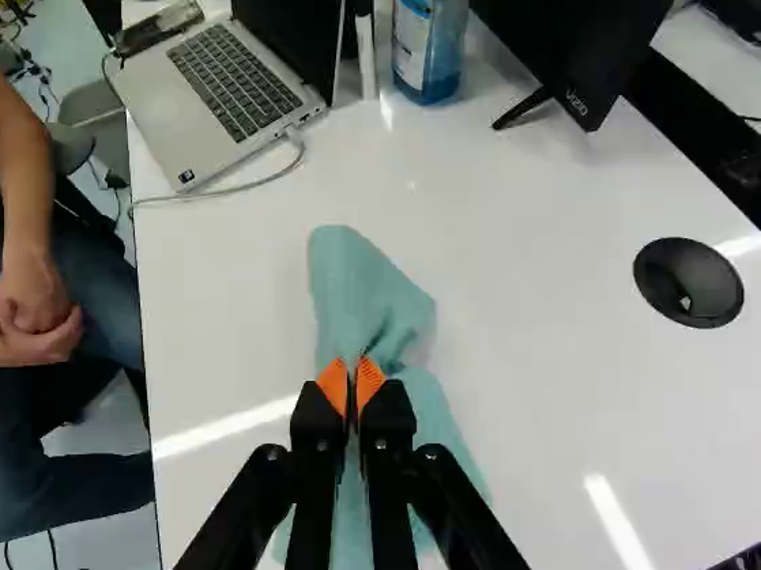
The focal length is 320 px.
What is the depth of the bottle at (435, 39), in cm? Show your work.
Actual size ~ 8.0 cm
Edge pixels: (393, 38), (463, 41)
Size in pixels = sqrt((463 - 393)**2 + (41 - 38)**2) = 70 px
Distance = focal length * actual size / size in pixels = 320 * 8.0 / 70 = 36.6 cm
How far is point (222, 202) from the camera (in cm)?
38.9
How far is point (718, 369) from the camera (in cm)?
24.9
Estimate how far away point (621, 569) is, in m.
0.210
